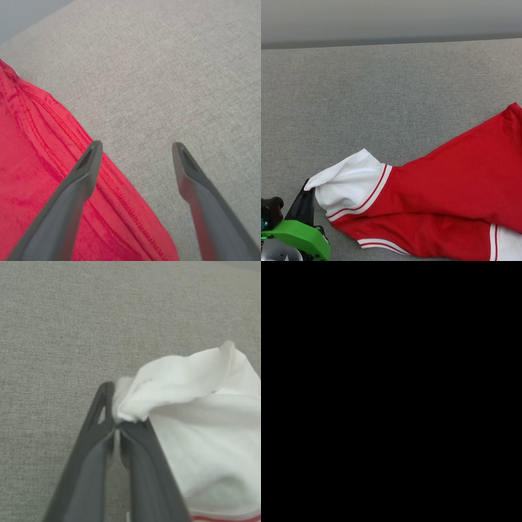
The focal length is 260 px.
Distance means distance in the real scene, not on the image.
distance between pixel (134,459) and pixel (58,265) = 26 cm
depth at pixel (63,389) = 18 cm
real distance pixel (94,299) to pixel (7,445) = 16 cm
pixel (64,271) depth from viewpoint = 26 cm
